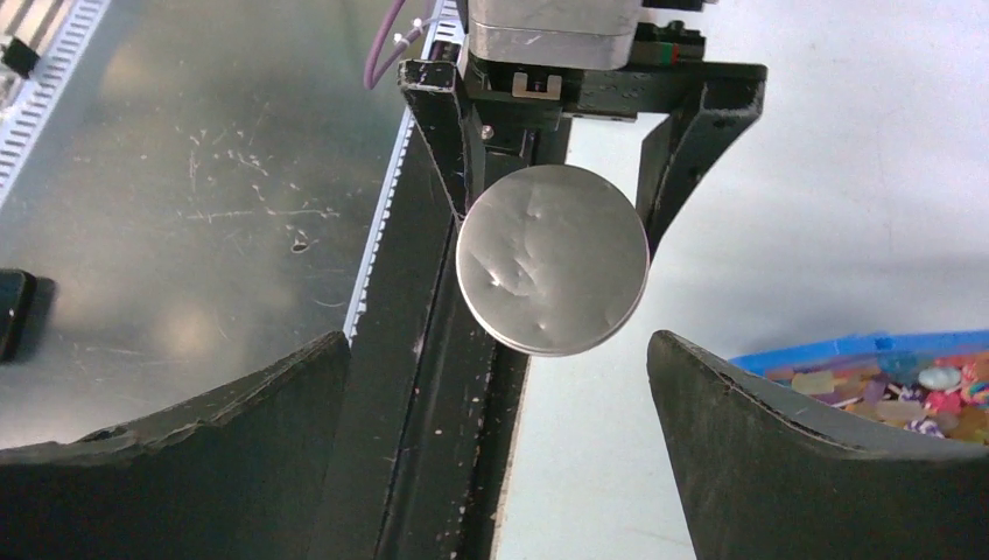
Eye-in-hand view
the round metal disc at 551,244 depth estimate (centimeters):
21.3
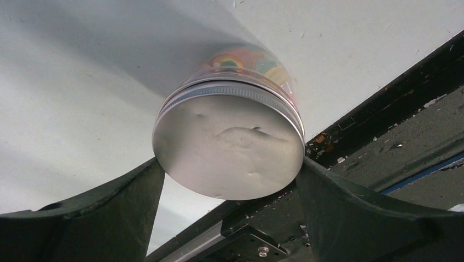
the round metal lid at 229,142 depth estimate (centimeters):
12.0
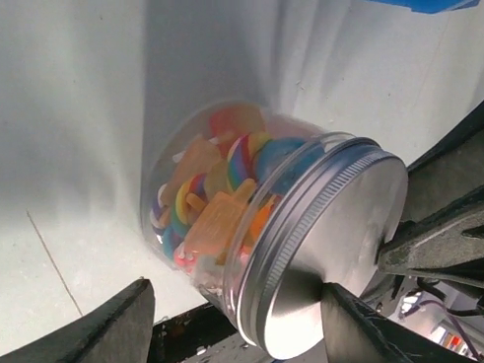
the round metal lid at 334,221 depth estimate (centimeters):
12.9
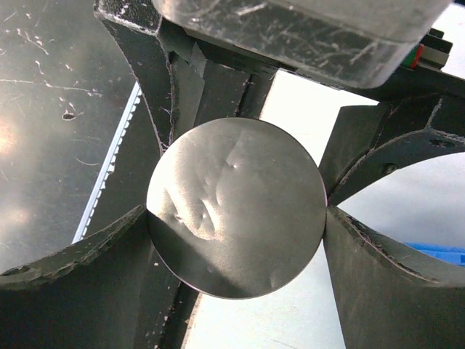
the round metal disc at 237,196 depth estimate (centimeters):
13.8
